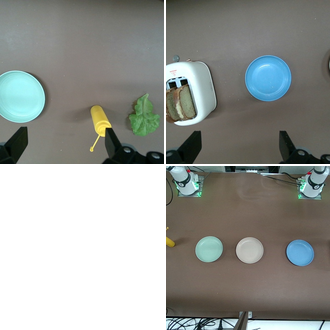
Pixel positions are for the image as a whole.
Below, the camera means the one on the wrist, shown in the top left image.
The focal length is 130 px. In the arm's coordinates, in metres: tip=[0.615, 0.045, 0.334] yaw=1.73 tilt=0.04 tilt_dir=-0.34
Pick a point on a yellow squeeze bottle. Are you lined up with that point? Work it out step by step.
Yellow squeeze bottle: at (99, 119)
Where the gripper would land: (74, 84)
Gap right in the picture ≈ 0.077 m
Gap up in the picture ≈ -0.086 m
Picture right, in the arm's axes = (cos(yaw), sin(yaw)) = (cos(1.73), sin(1.73)) = (-0.159, 0.987)
Picture up, in the arm's axes = (-sin(yaw), cos(yaw)) = (-0.987, -0.159)
Move = gap right × picture right + gap up × picture up = 0.077 × (-0.159, 0.987) + (-0.086) × (-0.987, -0.159) = (0.073, 0.090) m
Goal = tip + move = (0.615, 0.045) + (0.073, 0.090) = (0.688, 0.135) m
Distance to move = √(0.073² + 0.090²) = 0.116 m
Lined up (within 0.02 m)? 0.116 ≥ 0.02, so no
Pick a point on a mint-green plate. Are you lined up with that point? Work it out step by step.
Mint-green plate: at (17, 96)
Where the gripper would land: (74, 84)
Gap right in the picture ≈ -0.216 m
Gap up in the picture ≈ -0.040 m
Picture right, in the arm's axes = (cos(yaw), sin(yaw)) = (cos(1.73), sin(1.73)) = (-0.159, 0.987)
Picture up, in the arm's axes = (-sin(yaw), cos(yaw)) = (-0.987, -0.159)
Move = gap right × picture right + gap up × picture up = -0.216 × (-0.159, 0.987) + (-0.040) × (-0.987, -0.159) = (0.074, -0.207) m
Goal = tip + move = (0.615, 0.045) + (0.074, -0.207) = (0.689, -0.162) m
Distance to move = √(0.074² + (-0.207)²) = 0.220 m
Lined up (within 0.02 m)? 0.220 ≥ 0.02, so no
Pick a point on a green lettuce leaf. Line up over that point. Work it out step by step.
Green lettuce leaf: at (144, 117)
Where the gripper would land: (74, 84)
Gap right in the picture ≈ 0.267 m
Gap up in the picture ≈ -0.133 m
Picture right, in the arm's axes = (cos(yaw), sin(yaw)) = (cos(1.73), sin(1.73)) = (-0.159, 0.987)
Picture up, in the arm's axes = (-sin(yaw), cos(yaw)) = (-0.987, -0.159)
Move = gap right × picture right + gap up × picture up = 0.267 × (-0.159, 0.987) + (-0.133) × (-0.987, -0.159) = (0.089, 0.285) m
Goal = tip + move = (0.615, 0.045) + (0.089, 0.285) = (0.704, 0.330) m
Distance to move = √(0.089² + 0.285²) = 0.299 m
Lined up before moving (within 0.02 m)? 0.299 ≥ 0.02, so no
